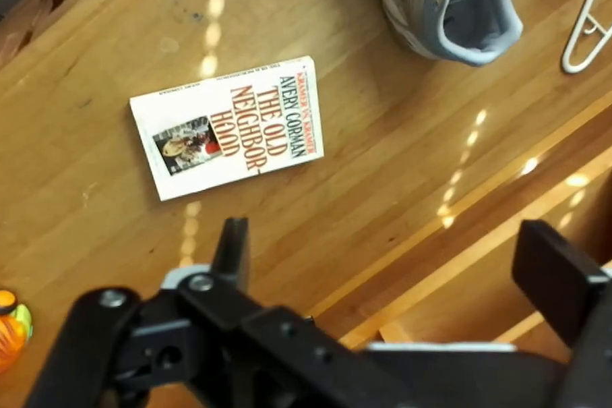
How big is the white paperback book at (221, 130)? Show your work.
Real size: about 17.8 cm
Opposite edges: (144, 150), (318, 106)
Apparent size = sqrt((318 - 144)^2 + (150 - 106)^2) = 179 px
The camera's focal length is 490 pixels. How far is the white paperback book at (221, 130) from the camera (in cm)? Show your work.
Depth = focal length * real size / apparent size = 490 * 17.8 / 179 = 48.7 cm
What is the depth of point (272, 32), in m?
0.472
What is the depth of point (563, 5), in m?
0.552
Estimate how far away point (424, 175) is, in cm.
62.6
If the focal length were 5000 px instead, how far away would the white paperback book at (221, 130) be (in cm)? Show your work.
Depth = focal length * real size / apparent size = 5000 * 17.8 / 179 = 497.2 cm
